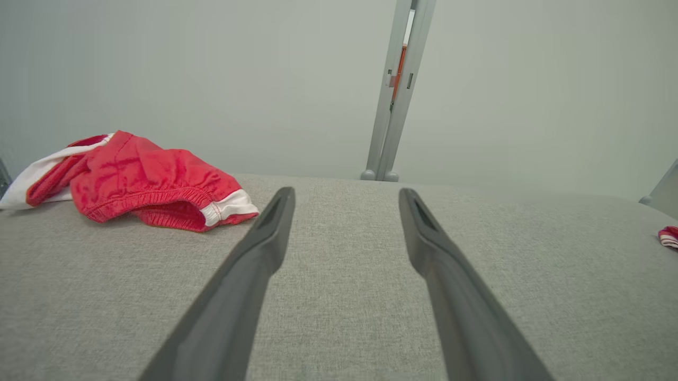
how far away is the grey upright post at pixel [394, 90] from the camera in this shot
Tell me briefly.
That's 61.4 cm.

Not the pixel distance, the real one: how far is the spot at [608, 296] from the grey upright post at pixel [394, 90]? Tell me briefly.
Roughly 51.9 cm in a straight line.

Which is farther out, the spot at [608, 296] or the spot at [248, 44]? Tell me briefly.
My answer is the spot at [248, 44].

